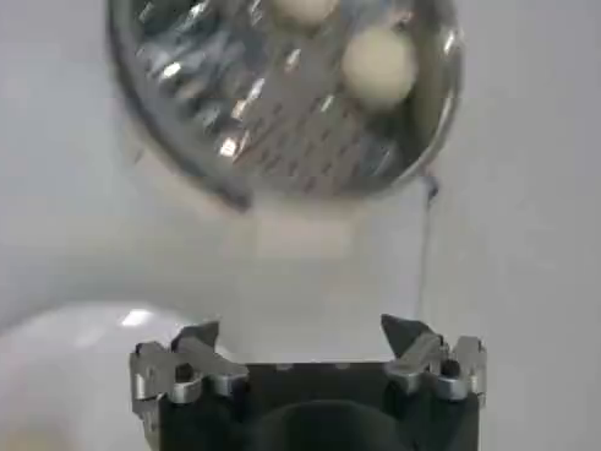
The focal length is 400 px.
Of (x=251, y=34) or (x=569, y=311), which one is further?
(x=569, y=311)

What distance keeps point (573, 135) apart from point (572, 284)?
0.786ft

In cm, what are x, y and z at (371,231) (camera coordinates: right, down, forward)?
(9.9, 0.8, 56.8)

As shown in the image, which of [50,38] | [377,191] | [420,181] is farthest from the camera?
[420,181]

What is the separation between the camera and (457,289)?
581 millimetres

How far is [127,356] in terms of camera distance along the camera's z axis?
397mm

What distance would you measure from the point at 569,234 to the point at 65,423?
728 millimetres

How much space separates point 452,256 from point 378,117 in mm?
283

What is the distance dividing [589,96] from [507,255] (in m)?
0.324

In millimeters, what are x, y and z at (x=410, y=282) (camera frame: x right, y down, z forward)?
(160, 83, 588)

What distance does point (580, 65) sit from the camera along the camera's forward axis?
681 millimetres

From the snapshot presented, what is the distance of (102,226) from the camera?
1.355 ft

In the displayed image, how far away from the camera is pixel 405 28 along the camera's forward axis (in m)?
0.380

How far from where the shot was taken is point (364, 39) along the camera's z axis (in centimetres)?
37.7

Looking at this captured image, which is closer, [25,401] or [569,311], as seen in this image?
[25,401]

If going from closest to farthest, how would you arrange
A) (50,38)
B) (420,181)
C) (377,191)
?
(377,191) → (50,38) → (420,181)

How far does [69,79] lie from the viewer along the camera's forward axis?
1.392ft

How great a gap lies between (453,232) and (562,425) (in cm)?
32.3

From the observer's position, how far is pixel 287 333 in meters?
0.487

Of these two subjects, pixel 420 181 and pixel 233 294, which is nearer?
pixel 233 294

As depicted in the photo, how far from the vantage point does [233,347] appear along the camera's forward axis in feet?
1.486

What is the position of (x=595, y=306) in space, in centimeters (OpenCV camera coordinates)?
(47.3, 13.1, 65.1)

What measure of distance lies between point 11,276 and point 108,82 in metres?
0.230
